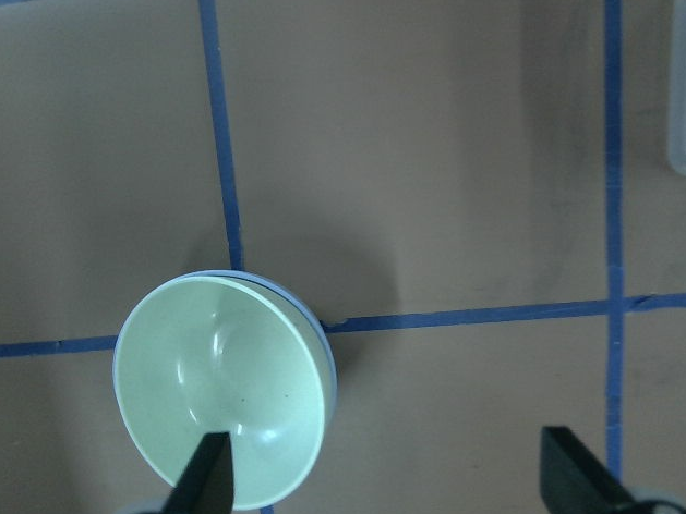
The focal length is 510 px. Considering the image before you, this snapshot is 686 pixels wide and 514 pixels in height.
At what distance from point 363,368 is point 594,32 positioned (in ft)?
0.934

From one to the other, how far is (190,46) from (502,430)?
36.9 centimetres

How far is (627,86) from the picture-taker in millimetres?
332

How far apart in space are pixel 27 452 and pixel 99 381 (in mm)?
98

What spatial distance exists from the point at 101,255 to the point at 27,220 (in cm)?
6.4

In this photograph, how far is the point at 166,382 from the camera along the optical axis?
1.158 feet

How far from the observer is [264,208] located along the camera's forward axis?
1.248 feet

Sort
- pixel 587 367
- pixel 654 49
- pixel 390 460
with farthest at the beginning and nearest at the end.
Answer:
pixel 390 460 > pixel 587 367 > pixel 654 49

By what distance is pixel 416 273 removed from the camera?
0.377 meters

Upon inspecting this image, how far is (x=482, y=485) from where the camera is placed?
0.403 meters

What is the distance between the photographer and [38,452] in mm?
434

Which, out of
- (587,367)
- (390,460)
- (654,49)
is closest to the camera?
(654,49)

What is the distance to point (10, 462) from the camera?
1.438 ft

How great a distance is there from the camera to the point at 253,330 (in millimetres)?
366

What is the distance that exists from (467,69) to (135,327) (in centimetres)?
28.1

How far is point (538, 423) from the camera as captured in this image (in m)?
0.387

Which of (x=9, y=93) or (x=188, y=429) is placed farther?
(x=9, y=93)

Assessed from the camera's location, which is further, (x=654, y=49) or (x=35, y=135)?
(x=35, y=135)

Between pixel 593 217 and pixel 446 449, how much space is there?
0.683ft

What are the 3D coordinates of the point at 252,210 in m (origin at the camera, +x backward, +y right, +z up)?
(-0.382, -0.068, 0.035)

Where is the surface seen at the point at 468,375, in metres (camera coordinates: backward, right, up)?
(-0.386, 0.096, -0.090)

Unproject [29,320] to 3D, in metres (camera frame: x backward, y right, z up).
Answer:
(-0.412, -0.254, -0.052)

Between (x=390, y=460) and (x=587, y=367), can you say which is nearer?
(x=587, y=367)
